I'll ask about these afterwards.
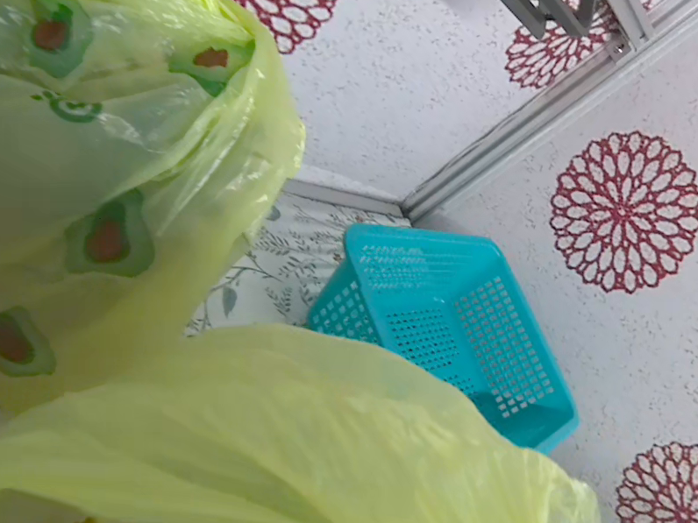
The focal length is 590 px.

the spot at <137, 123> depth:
25.8cm
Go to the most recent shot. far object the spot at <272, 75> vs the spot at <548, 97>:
the spot at <548, 97>
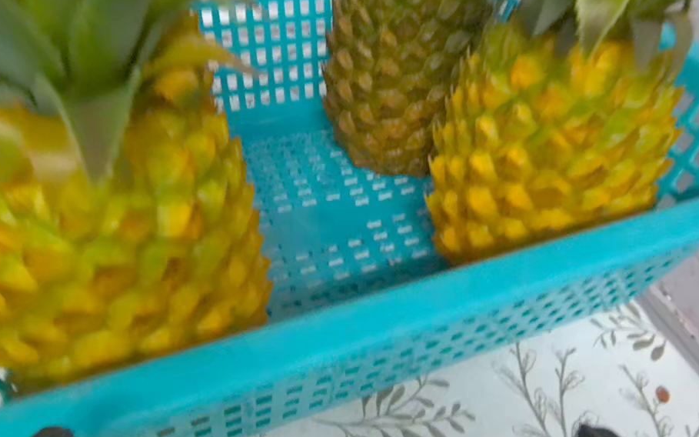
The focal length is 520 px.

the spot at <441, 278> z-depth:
14.2cm
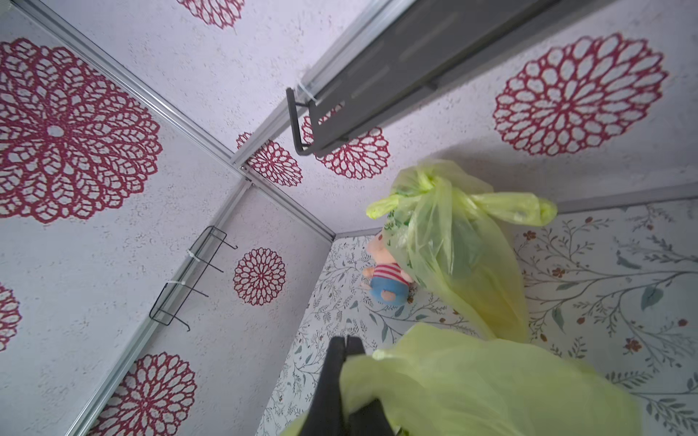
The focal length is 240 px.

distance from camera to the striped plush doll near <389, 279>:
52.6cm
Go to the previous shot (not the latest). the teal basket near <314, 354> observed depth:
12.5cm
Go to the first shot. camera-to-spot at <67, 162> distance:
26.2cm
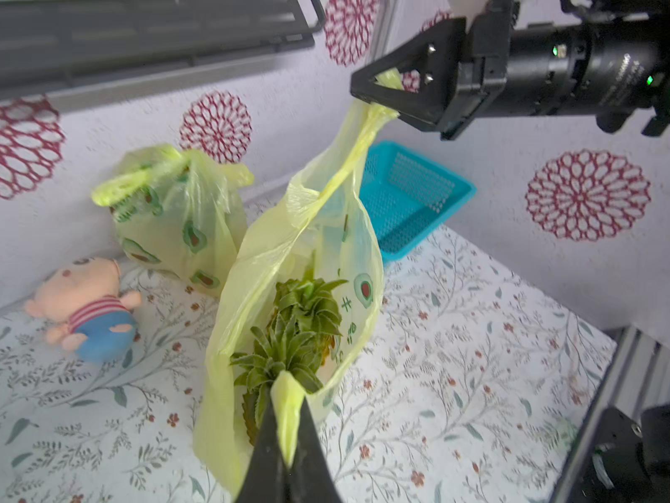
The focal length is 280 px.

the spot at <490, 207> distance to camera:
75.5cm
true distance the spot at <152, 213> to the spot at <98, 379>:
26.8cm
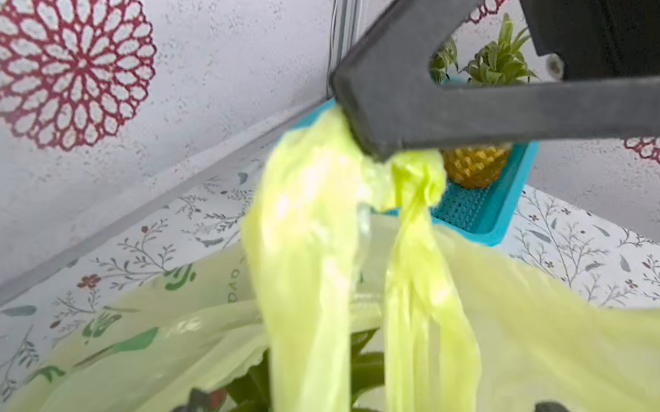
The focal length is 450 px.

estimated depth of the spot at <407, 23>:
7.4cm
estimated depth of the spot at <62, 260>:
49.9cm
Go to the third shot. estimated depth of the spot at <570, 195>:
43.0cm
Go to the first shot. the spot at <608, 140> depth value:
74.9cm
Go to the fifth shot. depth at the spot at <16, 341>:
41.9cm
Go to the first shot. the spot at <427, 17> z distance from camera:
57.3cm
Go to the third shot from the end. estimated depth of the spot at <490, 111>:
37.8cm
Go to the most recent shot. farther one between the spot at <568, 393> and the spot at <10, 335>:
the spot at <10, 335>
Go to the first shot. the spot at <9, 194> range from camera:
27.0cm
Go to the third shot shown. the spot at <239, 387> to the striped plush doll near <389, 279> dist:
56.9cm
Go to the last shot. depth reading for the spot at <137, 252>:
50.0cm
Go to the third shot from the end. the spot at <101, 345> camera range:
55.0cm
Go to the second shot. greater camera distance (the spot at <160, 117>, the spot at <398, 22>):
the spot at <398, 22>
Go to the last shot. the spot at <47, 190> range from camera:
46.6cm
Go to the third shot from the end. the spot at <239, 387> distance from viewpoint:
71.9cm
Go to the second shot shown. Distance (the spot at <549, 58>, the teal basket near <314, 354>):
13.4cm
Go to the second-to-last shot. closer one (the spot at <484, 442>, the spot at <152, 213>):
the spot at <152, 213>
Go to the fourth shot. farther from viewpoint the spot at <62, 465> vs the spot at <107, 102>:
the spot at <107, 102>
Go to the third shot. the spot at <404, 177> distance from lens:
38.6cm
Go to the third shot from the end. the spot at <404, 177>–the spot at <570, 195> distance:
30.7cm
